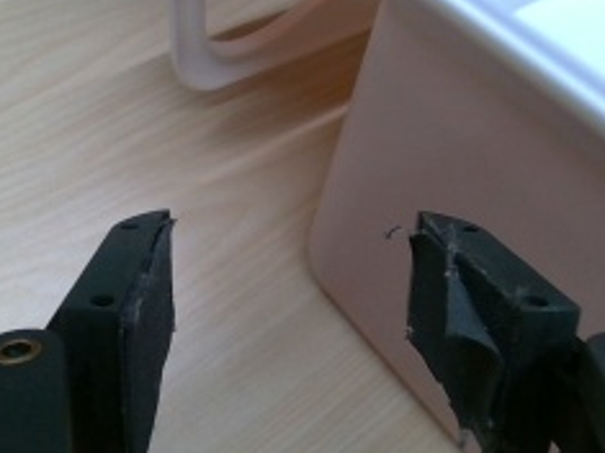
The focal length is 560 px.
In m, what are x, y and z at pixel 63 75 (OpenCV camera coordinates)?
(-0.117, -0.074, 0.263)

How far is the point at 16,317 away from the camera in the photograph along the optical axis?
192 millimetres

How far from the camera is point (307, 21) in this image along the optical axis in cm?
26.9

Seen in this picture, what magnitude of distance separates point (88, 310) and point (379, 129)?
0.102 meters

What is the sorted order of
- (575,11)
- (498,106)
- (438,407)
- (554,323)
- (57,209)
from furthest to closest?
(57,209) > (438,407) > (575,11) > (498,106) > (554,323)

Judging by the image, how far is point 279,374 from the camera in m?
0.201

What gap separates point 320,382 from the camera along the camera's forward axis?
20.2 cm

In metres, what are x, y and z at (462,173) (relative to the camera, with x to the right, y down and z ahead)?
(0.038, -0.013, 0.138)

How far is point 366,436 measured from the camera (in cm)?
19.5

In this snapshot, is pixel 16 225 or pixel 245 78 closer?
pixel 16 225

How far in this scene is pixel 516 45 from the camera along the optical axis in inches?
4.40

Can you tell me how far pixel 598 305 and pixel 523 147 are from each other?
38 mm

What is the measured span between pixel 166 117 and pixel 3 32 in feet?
0.334

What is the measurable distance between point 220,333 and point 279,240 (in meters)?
0.048

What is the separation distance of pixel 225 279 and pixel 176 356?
0.037 m

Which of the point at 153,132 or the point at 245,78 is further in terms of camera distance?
the point at 245,78

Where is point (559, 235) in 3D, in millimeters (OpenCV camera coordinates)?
(55, 2, 126)

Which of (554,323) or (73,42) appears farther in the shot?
(73,42)

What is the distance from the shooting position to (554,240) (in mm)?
128

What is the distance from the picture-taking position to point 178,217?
230 millimetres

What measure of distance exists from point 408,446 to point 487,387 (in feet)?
0.417

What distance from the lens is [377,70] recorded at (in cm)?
14.2

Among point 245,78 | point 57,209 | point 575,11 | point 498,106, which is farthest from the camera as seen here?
point 245,78
